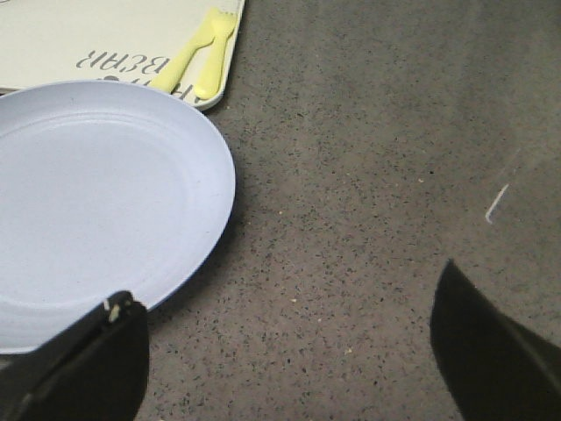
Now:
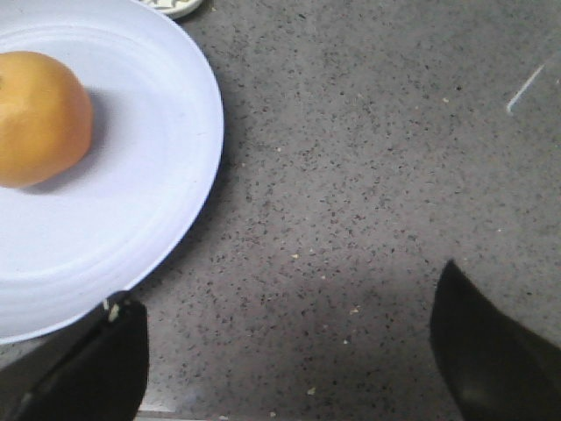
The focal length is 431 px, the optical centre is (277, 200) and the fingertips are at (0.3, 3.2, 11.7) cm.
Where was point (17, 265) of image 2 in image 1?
[43, 296]
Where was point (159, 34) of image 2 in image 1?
[184, 120]
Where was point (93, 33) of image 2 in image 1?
[129, 119]
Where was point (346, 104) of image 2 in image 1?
[337, 180]
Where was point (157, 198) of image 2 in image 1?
[173, 246]
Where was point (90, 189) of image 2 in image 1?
[115, 236]
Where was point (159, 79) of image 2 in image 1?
[182, 154]
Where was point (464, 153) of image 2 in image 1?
[439, 222]
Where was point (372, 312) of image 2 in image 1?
[365, 353]
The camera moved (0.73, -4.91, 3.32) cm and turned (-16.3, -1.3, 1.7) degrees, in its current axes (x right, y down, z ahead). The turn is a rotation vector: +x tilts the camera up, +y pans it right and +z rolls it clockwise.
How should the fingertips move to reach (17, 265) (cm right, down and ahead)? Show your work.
Match in image 1: (43, 296)
Lens distortion: small
Without the rotation = (43, 296) rotated by (16.3, 1.3, -1.7) degrees = (62, 178)
Parallax in y = 178 - 265 = -87 px
Pixels from centre = 178 - 200 = -22 px
Depth = (focal length * move down - pixels from centre * move ahead) / parallax = (431 * (-4.91) - (-22) * 3.32) / (-87) = (-2116.21 - (-73.04)) / (-87) = -2043.17 / (-87) = 23.5 cm
Right of the camera = (x - centre x) * depth / focal length = (17 - 277) * 23.5 / 431 = -14.2 cm
Down from the camera = (y - centre y) * depth / focal length = (265 - 200) * 23.5 / 431 = 3.5 cm
Offset = (right, down, depth) - fingertips = (-14.2, 3.5, 23.5) - (0.3, 3.2, 11.7) = (-14.5, 0.3, 11.8) cm
If I closed now, would that point be between the fingertips? no
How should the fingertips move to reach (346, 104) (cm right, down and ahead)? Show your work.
Match in image 1: (337, 180)
Lens distortion: small
Without the rotation = (337, 180) rotated by (16.3, 1.3, -1.7) degrees = (348, 50)
Parallax in y = 50 - 104 = -54 px
Pixels from centre = 50 - 200 = -150 px
Depth = (focal length * move down - pixels from centre * move ahead) / parallax = (431 * (-4.91) - (-150) * 3.32) / (-54) = (-2116.21 - (-498)) / (-54) = -1618.21 / (-54) = 30.0 cm
Right of the camera = (x - centre x) * depth / focal length = (346 - 277) * 30.0 / 431 = 4.8 cm
Down from the camera = (y - centre y) * depth / focal length = (104 - 200) * 30.0 / 431 = -6.7 cm
Offset = (right, down, depth) - fingertips = (4.8, -6.7, 30.0) - (0.3, 3.2, 11.7) = (4.5, -9.9, 18.3) cm
If I closed now, would that point be between the fingertips? no
